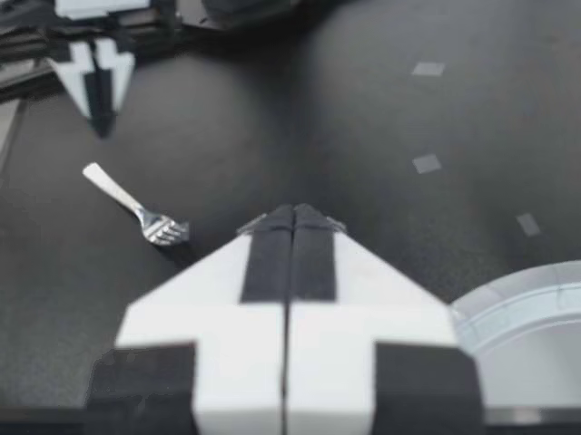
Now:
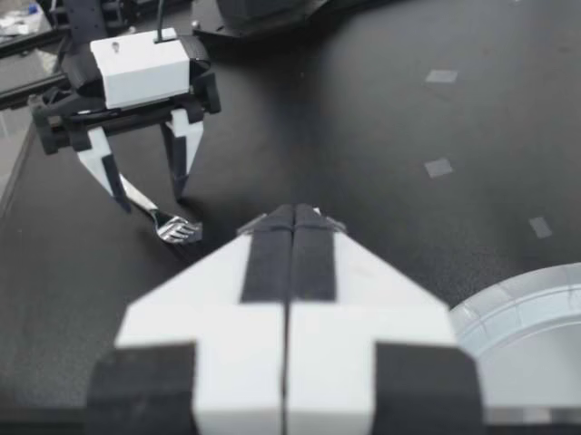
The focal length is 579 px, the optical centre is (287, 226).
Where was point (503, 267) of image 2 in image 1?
[492, 266]
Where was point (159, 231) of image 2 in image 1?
[145, 232]
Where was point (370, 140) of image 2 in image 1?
[358, 136]
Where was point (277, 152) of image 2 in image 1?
[263, 149]
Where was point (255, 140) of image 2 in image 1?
[241, 136]
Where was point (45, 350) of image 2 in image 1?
[33, 356]
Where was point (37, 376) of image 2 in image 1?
[25, 383]
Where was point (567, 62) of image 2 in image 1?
[554, 54]
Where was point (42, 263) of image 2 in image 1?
[27, 266]
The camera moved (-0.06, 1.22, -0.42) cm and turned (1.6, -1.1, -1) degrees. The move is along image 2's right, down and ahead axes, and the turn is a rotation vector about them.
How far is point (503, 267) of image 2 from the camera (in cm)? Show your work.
Match in image 1: (492, 266)
Lens distortion: small
With the camera's turn undone = (492, 266) rotated by (-1.6, 1.1, 1) degrees = (504, 286)
Parallax in y = 286 − 267 = 19 px
Pixels from centre = 286 − 226 = 60 px
Depth = (focal length × move down − pixels from centre × move ahead) ÷ parallax = (579 × 1.22 − 60 × (-0.42)) ÷ 19 = (706.38 − (-25.2)) ÷ 19 = 731.58 ÷ 19 = 38.5 cm
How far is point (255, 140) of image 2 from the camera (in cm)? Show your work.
Match in image 1: (241, 136)
Lens distortion: small
With the camera's turn undone = (241, 136) rotated by (-1.6, 1.1, 1) degrees = (254, 152)
Parallax in y = 152 − 140 = 12 px
Pixels from centre = 152 − 226 = -74 px
Depth = (focal length × move down − pixels from centre × move ahead) ÷ parallax = (579 × 1.22 − (-74) × (-0.42)) ÷ 12 = (706.38 − 31.08) ÷ 12 = 675.3 ÷ 12 = 56.3 cm
